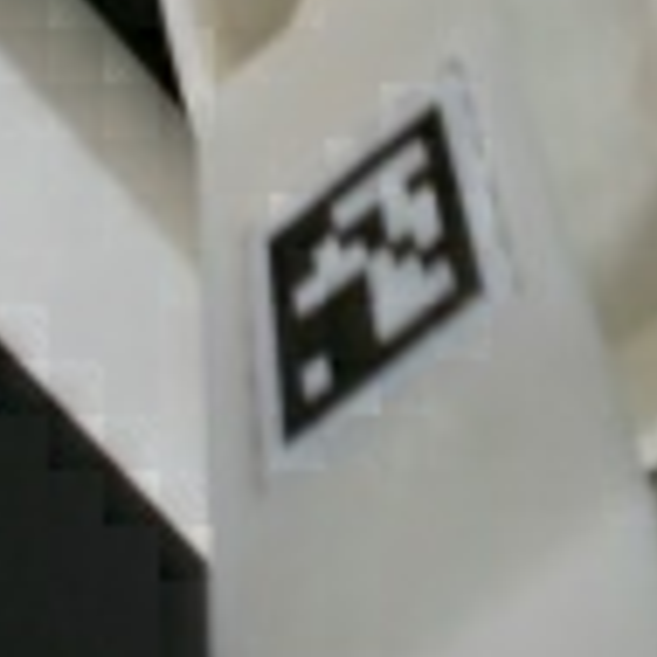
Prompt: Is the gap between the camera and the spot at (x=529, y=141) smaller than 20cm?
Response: yep

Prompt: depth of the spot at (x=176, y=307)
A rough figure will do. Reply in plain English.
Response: 15cm.

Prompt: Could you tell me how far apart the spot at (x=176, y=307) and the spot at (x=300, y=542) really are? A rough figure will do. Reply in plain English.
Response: About 6cm apart.

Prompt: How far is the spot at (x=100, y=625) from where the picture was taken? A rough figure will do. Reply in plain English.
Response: 20cm or so.

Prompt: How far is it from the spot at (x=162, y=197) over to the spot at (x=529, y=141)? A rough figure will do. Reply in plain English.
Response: I'd say 7cm.

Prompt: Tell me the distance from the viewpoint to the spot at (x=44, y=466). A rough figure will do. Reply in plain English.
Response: It's about 19cm away.

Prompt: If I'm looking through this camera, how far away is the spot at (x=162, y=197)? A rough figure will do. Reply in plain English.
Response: I'd say 16cm.

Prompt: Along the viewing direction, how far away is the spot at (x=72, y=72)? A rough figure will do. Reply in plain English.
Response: Its depth is about 16cm.

